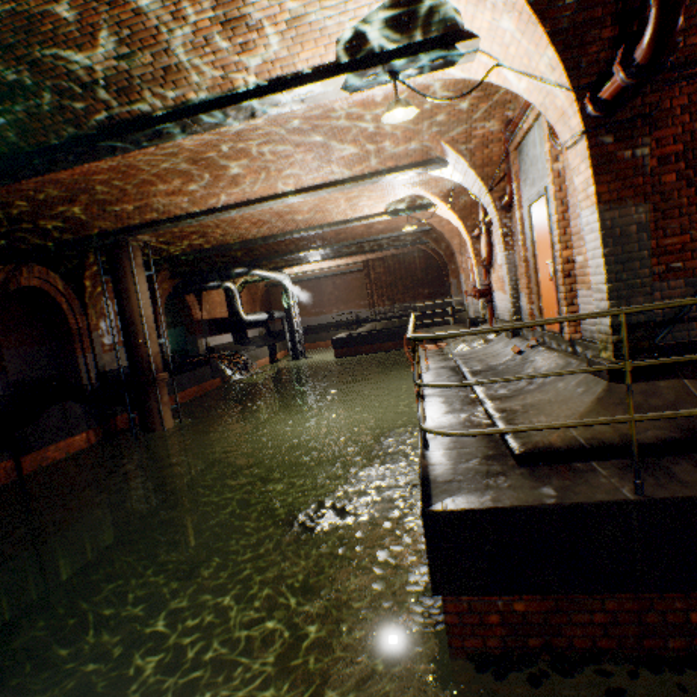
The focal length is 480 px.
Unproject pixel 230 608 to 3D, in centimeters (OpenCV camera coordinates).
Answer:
(-299, 651, 1166)

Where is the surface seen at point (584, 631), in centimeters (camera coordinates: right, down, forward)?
(174, 211, 372)

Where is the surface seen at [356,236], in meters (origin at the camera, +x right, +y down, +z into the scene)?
(0.20, -4.64, 20.47)

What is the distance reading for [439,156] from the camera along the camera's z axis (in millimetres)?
10468

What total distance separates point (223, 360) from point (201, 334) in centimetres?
241

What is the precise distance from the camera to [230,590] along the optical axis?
12285 mm

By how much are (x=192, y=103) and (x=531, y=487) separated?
5763 mm

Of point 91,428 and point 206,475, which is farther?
point 206,475

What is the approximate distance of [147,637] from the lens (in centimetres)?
1069

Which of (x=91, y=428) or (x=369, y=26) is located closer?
(x=369, y=26)

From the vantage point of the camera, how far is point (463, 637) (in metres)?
3.84

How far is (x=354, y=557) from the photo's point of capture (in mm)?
13294

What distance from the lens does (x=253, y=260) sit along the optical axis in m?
21.5

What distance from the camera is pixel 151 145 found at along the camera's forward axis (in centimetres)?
667

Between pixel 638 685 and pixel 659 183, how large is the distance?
15.3 ft

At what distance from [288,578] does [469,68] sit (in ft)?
39.0

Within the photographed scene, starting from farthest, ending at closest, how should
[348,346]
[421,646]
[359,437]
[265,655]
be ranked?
[348,346] → [359,437] → [265,655] → [421,646]

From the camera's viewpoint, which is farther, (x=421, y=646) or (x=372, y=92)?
(x=421, y=646)

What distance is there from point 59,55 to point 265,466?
19427 mm

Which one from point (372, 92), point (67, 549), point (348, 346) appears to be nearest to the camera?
point (372, 92)

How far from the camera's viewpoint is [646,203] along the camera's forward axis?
526 cm

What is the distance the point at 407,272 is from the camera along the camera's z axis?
30.4 m

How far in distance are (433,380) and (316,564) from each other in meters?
7.22
